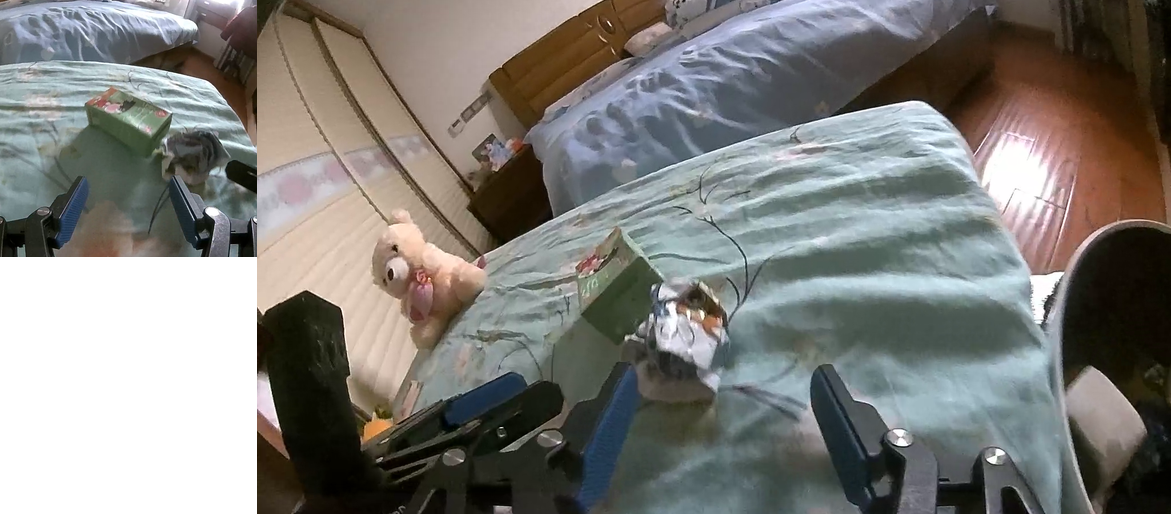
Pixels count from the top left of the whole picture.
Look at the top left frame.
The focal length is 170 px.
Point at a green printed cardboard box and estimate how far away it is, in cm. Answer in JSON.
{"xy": [129, 122], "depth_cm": 16.3}
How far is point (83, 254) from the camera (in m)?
0.108
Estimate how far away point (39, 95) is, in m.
0.220
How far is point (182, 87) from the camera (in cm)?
30.7
